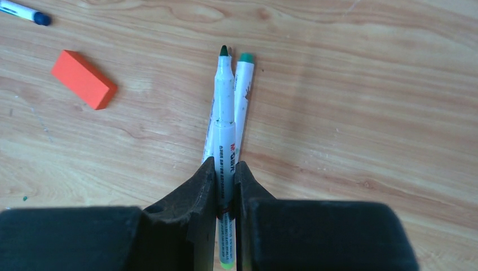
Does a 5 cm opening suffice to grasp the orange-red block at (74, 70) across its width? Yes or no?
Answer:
yes
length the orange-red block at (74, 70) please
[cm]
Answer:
That's around 5.2 cm.
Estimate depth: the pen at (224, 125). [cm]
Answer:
10.7 cm.
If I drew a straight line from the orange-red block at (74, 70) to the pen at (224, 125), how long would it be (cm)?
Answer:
Close to 16.8 cm.
